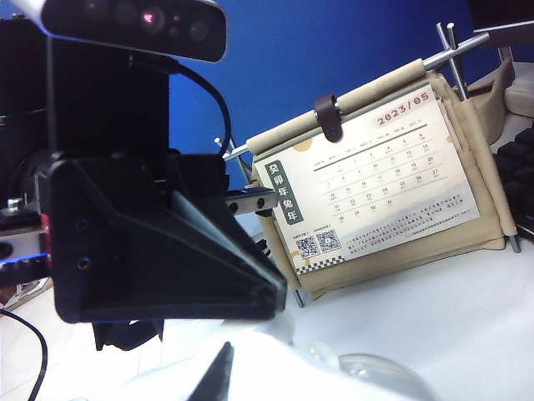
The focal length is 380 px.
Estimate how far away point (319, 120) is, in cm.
31.9
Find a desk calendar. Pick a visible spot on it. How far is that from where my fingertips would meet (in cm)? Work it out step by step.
Where the fingertips would meet: pixel (236, 347), depth ≈ 9.6 cm
Desk calendar: pixel (386, 187), depth ≈ 31.3 cm
Ahead = object depth − fingertip depth = 31.3 − 9.6 = 21.7 cm
Right of the fingertips ≈ 10.4 cm
Down from the fingertips ≈ -4.7 cm
Distance = √(ahead² + right² + down²) = √(21.7² + 10.4² + (-4.7)²) = 24.5 cm
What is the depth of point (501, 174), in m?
0.326
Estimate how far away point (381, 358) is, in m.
0.266
